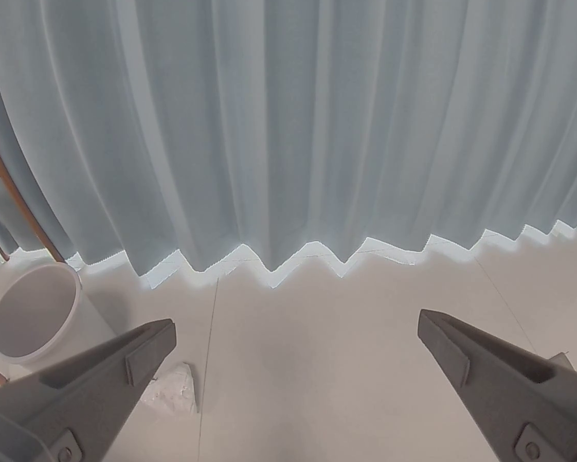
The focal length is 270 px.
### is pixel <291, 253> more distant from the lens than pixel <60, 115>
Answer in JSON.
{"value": true}

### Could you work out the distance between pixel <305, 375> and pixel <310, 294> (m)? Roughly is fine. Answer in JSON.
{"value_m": 0.24}

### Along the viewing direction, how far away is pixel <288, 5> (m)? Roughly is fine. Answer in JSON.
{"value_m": 0.35}

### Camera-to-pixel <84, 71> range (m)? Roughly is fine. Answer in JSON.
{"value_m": 0.39}

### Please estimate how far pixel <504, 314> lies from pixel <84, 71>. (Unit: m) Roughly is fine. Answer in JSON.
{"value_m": 1.11}

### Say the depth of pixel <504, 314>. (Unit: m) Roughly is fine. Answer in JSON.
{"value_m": 0.57}

